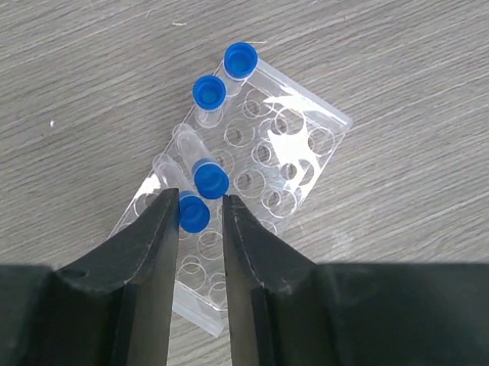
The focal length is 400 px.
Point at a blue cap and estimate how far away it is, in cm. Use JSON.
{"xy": [210, 91], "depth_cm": 16.0}
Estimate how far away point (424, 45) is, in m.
0.245
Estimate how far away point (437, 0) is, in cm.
24.6
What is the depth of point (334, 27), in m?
0.243
